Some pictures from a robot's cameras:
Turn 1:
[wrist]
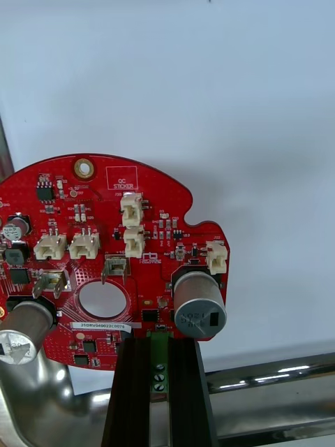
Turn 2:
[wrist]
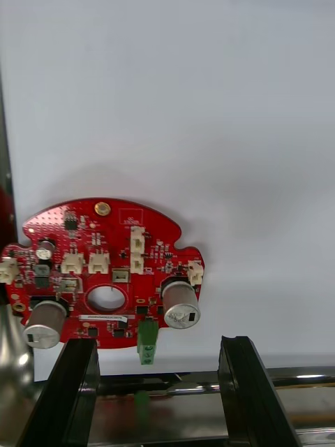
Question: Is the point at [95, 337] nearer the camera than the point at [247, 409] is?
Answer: Nope

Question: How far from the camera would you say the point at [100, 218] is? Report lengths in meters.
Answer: 0.111 meters

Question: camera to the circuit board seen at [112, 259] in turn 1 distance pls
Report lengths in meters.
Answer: 0.097 meters

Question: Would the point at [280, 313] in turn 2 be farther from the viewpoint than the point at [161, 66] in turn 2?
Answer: Yep

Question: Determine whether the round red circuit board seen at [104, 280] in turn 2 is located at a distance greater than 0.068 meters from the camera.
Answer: Yep

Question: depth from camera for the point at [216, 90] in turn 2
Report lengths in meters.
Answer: 0.115 meters

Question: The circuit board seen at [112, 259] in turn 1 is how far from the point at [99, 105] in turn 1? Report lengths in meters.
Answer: 0.063 meters

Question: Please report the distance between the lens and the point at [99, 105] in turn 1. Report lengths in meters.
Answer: 0.113 meters

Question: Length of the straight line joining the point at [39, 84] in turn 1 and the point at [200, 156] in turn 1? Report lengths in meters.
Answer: 0.073 meters

